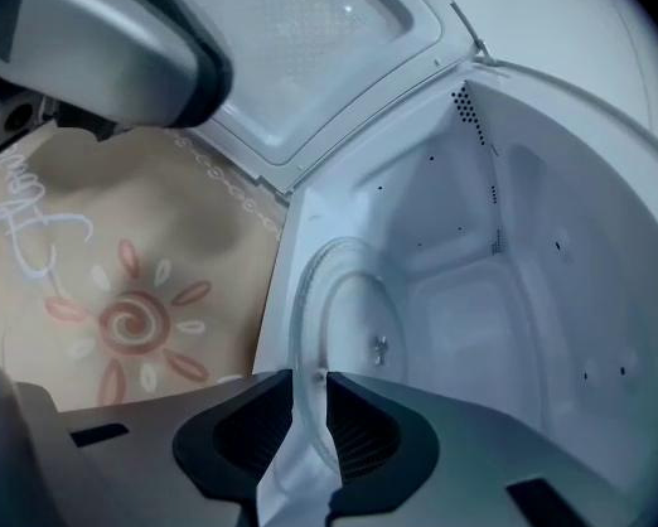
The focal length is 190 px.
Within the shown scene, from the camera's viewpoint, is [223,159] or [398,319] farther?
[398,319]

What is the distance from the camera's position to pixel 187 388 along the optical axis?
0.292 ft

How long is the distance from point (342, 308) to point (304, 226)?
0.285ft

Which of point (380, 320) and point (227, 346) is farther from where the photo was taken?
point (380, 320)

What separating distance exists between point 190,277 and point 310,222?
11.6 centimetres

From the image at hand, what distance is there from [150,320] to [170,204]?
0.311 feet

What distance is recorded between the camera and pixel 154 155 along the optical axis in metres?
0.122

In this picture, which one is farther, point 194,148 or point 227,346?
point 194,148

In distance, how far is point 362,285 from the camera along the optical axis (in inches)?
9.02

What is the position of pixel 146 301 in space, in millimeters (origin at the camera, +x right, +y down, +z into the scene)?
(-120, 23, 92)

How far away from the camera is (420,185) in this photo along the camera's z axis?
0.642ft

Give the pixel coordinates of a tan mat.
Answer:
(129, 320)

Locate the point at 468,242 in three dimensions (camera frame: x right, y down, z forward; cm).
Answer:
(20.6, -3.4, 25.5)

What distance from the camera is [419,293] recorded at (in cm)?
32.2

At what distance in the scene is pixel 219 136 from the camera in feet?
0.509

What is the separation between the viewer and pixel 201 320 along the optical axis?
11.6cm

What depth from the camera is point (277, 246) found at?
198 millimetres

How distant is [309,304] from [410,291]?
0.241 m
